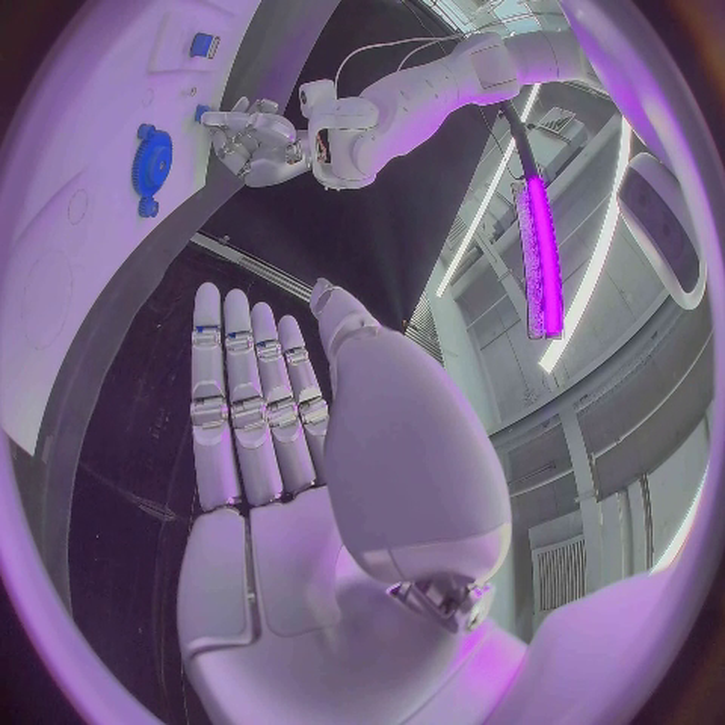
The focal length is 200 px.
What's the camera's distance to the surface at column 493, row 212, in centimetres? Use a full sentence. The surface at column 493, row 212 lies at roughly 210.5 cm from the camera.
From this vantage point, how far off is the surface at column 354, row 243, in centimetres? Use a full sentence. The estimated depth of the surface at column 354, row 243 from the camera is 100.8 cm.
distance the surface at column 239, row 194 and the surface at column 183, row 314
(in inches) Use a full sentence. Measured in 3D, the distance from the surface at column 239, row 194 to the surface at column 183, row 314 is 21.0 in.
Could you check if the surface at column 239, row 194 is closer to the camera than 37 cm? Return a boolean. False
